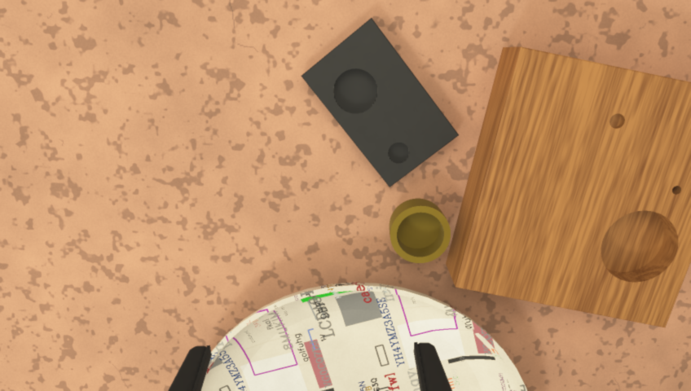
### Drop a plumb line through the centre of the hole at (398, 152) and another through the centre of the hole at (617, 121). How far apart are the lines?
10cm

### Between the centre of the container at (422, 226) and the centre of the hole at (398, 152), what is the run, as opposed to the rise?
4cm

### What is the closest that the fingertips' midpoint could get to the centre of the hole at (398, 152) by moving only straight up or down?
5cm

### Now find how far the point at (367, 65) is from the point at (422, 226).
9cm

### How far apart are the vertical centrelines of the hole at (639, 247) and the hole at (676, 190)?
3cm

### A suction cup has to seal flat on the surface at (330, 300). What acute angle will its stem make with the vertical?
27 degrees

